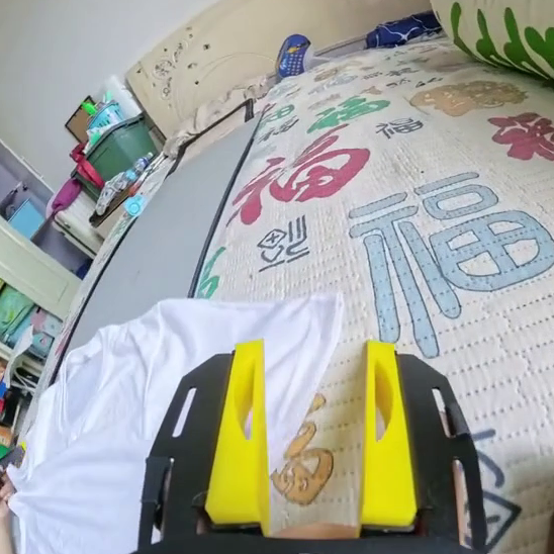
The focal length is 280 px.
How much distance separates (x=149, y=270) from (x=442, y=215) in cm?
45.7

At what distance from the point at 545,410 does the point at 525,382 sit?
1.9 cm

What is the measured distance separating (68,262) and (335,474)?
315.3 cm

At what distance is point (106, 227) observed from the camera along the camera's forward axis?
1.760 metres

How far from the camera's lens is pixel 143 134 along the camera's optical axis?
1806mm

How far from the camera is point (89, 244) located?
80.96 inches

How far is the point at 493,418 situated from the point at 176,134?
174.4 centimetres

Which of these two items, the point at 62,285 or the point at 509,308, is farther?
the point at 62,285

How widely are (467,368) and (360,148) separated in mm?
332

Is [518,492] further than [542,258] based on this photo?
No

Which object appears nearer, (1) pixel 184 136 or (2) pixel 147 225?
(2) pixel 147 225

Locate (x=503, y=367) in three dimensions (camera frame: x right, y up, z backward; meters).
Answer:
(0.121, -0.042, -0.115)

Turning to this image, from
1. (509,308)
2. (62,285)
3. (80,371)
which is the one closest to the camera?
(509,308)

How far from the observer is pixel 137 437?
0.763ft

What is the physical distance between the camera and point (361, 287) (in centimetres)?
20.8

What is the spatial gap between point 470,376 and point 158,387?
0.263 m

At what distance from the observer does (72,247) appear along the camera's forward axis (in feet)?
8.159

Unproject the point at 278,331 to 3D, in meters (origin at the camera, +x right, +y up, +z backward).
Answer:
(0.001, -0.042, -0.221)

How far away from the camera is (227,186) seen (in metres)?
0.536

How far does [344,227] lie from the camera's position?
10.40 inches

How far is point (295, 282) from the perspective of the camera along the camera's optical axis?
0.251 m

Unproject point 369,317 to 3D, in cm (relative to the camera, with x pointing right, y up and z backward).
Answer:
(6.3, -2.6, -18.6)

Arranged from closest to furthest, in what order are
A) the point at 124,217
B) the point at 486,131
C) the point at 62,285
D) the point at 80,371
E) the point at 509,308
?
1. the point at 509,308
2. the point at 486,131
3. the point at 80,371
4. the point at 124,217
5. the point at 62,285
